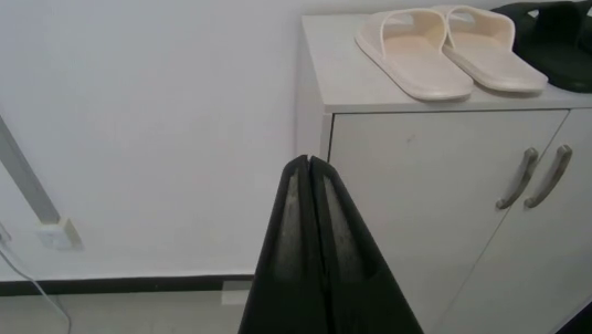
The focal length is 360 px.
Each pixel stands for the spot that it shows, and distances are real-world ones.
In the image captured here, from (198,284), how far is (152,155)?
0.38m

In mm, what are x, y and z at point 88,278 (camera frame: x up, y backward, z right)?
(-259, -804, -484)

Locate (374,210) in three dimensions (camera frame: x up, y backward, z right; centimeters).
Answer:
(-4.8, -39.5, 8.4)

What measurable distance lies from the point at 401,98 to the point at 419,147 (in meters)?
0.06

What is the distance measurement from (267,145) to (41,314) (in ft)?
2.22

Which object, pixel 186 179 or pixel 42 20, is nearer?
pixel 42 20

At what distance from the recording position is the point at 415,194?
38.6cm

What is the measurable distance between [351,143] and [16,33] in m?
0.48

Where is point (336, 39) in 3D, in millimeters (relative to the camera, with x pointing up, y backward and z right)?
(147, -426, 45)

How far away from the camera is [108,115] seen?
562 millimetres

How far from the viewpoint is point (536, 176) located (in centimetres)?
39.1

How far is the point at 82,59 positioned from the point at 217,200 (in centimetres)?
32.5

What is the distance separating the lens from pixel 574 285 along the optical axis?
54.6 centimetres

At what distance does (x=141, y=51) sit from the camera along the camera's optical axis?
1.674 feet

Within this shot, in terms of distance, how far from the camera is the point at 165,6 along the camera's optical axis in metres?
0.48

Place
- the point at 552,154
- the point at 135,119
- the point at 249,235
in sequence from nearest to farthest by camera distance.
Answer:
the point at 552,154 < the point at 135,119 < the point at 249,235

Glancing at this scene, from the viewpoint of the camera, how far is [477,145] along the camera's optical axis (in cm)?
35.5

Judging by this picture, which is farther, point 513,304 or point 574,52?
point 513,304

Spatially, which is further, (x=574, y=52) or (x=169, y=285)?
(x=169, y=285)

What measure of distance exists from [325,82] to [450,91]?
0.349ft

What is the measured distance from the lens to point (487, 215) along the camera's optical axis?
422mm

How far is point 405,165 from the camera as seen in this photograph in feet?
1.18

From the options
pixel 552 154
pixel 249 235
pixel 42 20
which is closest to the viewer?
pixel 552 154
